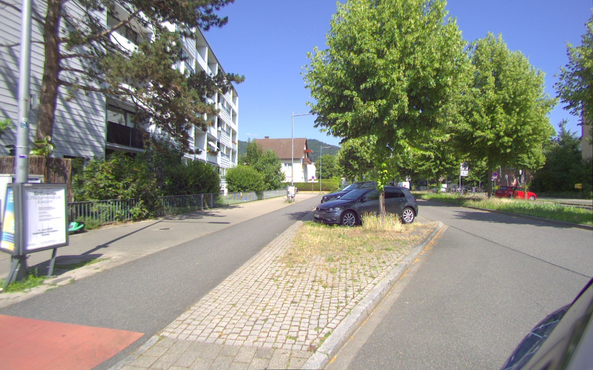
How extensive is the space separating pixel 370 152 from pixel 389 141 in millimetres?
655

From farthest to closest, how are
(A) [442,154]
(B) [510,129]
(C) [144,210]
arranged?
1. (A) [442,154]
2. (B) [510,129]
3. (C) [144,210]

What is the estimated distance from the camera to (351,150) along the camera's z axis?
798 inches

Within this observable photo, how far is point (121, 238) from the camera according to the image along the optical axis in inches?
290

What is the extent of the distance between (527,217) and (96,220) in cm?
1585

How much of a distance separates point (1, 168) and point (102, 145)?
1075 cm

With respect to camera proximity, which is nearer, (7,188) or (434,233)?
(7,188)

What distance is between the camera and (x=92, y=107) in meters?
15.9

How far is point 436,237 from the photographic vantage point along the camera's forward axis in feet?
27.9

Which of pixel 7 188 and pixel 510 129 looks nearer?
pixel 7 188

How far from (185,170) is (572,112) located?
633 inches

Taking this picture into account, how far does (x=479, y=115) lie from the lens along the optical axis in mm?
16986

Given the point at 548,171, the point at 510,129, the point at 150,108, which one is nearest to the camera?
the point at 150,108

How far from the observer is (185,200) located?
648 inches

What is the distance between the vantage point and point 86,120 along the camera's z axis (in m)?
15.6

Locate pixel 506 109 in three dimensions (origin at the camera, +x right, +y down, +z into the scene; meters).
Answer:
(12.16, -3.96, 17.45)

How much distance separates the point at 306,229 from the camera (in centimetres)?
960

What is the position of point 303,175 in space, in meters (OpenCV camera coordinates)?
(2.42, -1.25, 67.72)

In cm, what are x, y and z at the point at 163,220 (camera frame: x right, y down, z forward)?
(-459, 136, 1091)

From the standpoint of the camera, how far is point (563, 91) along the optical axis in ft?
31.1

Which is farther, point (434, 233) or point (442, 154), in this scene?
point (442, 154)

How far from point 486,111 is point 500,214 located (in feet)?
20.4

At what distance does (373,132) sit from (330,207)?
11.5 ft
